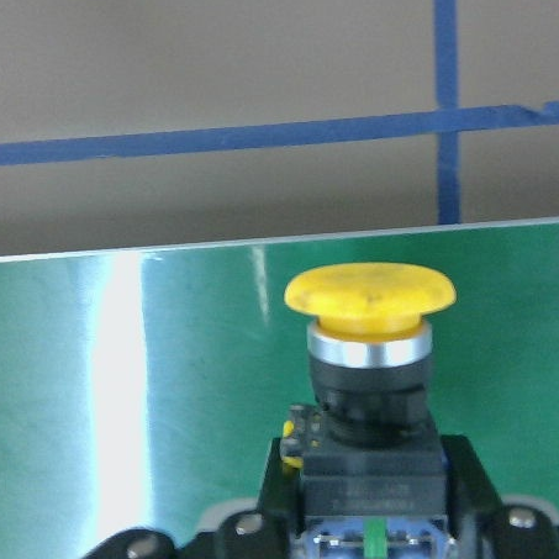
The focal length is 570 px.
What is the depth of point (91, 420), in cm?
20.3
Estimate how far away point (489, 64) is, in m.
0.251
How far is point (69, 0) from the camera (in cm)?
25.8
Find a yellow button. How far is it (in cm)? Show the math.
Location: (379, 300)
Edges: (285, 301), (453, 301)
Size in the image = 453 − 285 = 168 px
Physical size ≈ 4.2 cm
Depth = focal length × physical size ÷ size in the image = 570 × 4.2 ÷ 168 = 14.2 cm
